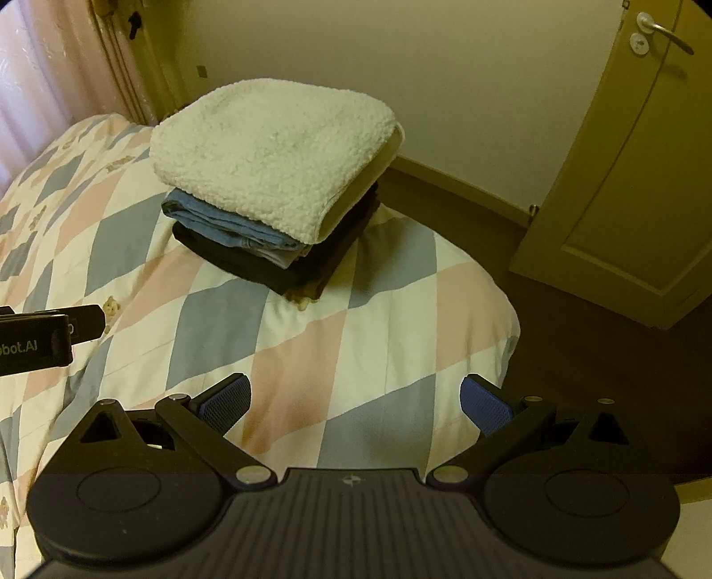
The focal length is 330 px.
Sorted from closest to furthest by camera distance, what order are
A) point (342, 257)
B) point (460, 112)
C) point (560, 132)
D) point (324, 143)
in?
point (324, 143), point (342, 257), point (560, 132), point (460, 112)

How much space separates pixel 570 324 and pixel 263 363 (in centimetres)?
111.5

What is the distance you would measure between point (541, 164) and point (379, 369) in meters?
1.15

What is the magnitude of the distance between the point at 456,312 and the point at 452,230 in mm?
961

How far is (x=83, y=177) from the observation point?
1.875ft

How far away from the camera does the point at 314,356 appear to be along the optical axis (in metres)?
0.39

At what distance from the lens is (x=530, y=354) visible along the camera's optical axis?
3.263 feet

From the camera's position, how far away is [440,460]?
0.32 meters

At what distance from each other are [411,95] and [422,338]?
44.51 inches

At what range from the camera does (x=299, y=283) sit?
42.2 cm

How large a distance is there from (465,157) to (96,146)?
1331 mm

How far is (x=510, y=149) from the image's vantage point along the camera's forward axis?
3.562ft

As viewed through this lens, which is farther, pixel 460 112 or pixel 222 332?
pixel 460 112

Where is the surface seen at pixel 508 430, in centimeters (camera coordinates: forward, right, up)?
(7.1, 3.8, -3.1)

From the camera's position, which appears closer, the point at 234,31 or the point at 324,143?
the point at 324,143

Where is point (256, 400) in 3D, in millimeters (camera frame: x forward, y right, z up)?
(373, -119, -117)

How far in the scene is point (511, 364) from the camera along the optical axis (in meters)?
0.98

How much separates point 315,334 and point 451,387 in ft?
0.57

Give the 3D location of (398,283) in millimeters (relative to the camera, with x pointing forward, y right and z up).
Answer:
(435, 56, 25)

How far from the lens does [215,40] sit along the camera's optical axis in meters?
1.22

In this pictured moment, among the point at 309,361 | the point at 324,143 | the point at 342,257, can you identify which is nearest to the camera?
the point at 324,143

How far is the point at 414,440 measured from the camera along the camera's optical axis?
0.32 metres

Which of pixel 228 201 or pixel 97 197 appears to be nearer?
pixel 228 201
